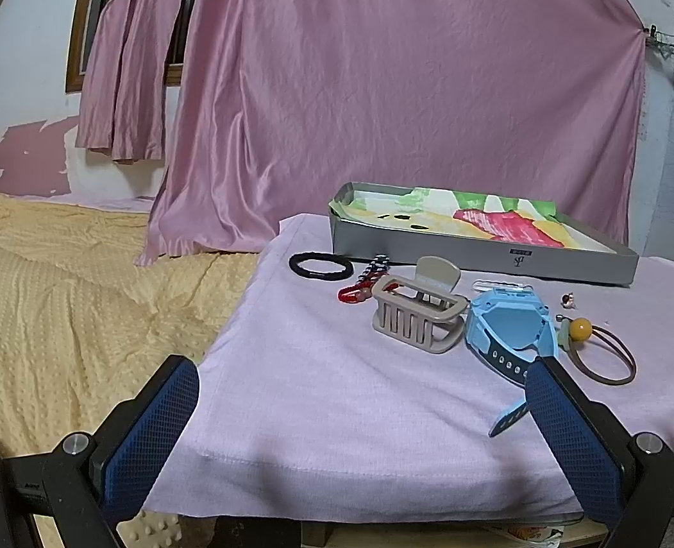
How far away does the spot at pixel [578, 47] sit from the point where this was shot?
[A] 97.6cm
[B] 50.6cm
[C] 188.1cm
[D] 362.6cm
[A] 97.6cm
How far away does the spot at pixel [114, 288] sit from the point where this was shot?
[A] 87.8cm
[B] 44.5cm
[A] 87.8cm
How far away does the spot at pixel [371, 120] sit from the point where this was shot?
[A] 110.9cm
[B] 67.8cm
[A] 110.9cm
How far away does the spot at pixel [93, 113] sit from the point where this was shot?
[A] 204.9cm
[B] 83.3cm
[C] 53.1cm
[D] 130.6cm
[D] 130.6cm
